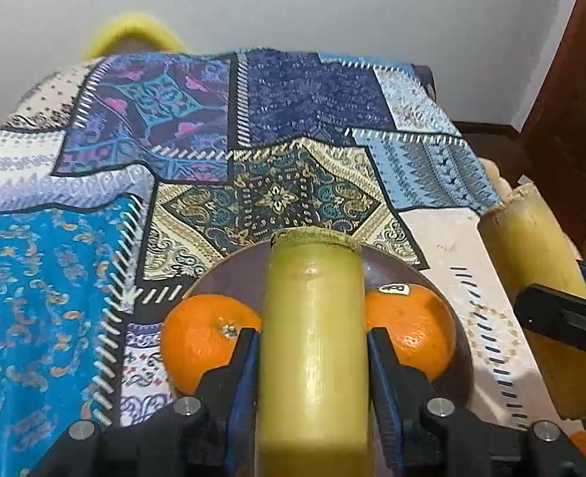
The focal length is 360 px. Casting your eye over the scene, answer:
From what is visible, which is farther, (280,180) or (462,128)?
(462,128)

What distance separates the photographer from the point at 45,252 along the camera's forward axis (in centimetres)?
23.9

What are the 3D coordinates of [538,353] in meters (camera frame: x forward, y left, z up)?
(0.119, -0.101, -0.048)

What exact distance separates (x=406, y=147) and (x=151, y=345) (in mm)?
367

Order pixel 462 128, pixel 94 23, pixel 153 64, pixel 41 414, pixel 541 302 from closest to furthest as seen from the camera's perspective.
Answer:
pixel 541 302
pixel 41 414
pixel 153 64
pixel 94 23
pixel 462 128

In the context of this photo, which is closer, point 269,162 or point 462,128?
point 269,162

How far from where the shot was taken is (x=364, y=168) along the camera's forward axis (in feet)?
1.258

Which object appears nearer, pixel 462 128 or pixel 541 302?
pixel 541 302

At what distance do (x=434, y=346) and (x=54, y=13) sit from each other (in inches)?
50.45

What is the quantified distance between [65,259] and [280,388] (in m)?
0.236

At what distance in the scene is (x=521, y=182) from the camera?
156.4 centimetres

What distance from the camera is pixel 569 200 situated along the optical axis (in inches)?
60.42

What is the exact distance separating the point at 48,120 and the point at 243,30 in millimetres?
956

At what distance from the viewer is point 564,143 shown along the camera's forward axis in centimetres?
151.3

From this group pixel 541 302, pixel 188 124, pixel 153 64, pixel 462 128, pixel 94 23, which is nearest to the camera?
pixel 541 302

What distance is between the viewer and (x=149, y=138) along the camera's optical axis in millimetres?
354

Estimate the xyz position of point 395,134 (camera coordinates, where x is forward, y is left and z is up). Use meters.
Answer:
(0.437, -0.130, 0.135)

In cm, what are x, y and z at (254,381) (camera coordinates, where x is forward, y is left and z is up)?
(9.7, 1.1, -4.0)

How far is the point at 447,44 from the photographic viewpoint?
53.03 inches

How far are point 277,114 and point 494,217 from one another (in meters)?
0.349

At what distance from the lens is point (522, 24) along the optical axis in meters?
1.337

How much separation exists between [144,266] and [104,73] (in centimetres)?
29.8

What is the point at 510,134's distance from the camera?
1.881 metres
